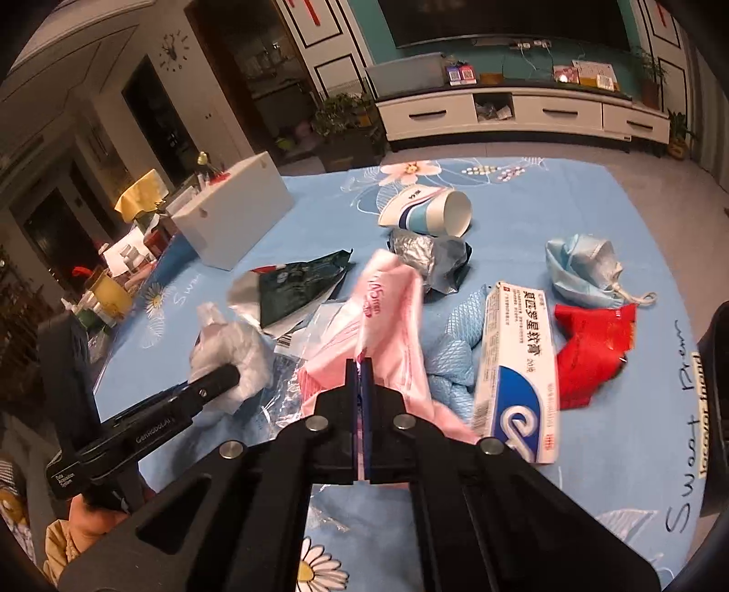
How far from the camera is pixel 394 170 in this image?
1.488 feet

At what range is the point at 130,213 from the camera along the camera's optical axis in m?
0.52

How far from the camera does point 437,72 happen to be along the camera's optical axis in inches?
48.65

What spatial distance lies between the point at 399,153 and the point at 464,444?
1.87 metres

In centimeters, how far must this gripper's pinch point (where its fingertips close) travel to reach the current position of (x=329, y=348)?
2.3

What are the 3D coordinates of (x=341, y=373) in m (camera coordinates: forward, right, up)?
(0.133, -0.010, -0.038)

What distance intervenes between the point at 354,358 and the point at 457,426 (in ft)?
0.20

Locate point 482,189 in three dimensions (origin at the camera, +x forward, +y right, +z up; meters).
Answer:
(0.337, 0.165, 0.145)

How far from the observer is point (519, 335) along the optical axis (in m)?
0.16

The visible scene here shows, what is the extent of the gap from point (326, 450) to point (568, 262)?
8.22 inches

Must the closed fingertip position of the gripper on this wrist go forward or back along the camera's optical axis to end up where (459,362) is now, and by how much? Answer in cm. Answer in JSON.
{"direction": "forward", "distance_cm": 3.7}

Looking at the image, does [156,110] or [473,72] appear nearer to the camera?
[473,72]

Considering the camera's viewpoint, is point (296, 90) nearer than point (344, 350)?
No

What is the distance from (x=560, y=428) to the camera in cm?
13.3

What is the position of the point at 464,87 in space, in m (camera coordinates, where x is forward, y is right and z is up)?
(1.198, 0.590, 1.194)

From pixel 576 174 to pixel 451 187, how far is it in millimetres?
207

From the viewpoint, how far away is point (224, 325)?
0.21 metres

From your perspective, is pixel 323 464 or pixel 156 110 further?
pixel 156 110

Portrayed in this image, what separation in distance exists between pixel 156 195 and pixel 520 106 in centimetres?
178.4

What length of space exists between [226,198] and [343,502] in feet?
1.36

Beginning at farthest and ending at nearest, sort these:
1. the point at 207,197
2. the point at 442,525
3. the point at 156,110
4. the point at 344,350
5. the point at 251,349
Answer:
the point at 156,110, the point at 207,197, the point at 251,349, the point at 344,350, the point at 442,525

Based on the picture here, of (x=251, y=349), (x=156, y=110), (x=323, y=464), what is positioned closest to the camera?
(x=323, y=464)

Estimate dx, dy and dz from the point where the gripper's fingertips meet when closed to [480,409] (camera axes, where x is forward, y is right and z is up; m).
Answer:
(0.007, 0.065, -0.026)

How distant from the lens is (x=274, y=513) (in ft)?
0.15

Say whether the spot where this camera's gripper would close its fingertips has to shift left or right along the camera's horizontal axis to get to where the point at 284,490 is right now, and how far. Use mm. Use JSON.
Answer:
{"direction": "left", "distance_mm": 19}

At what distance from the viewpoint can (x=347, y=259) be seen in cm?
29.1

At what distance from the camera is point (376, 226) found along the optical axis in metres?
0.35
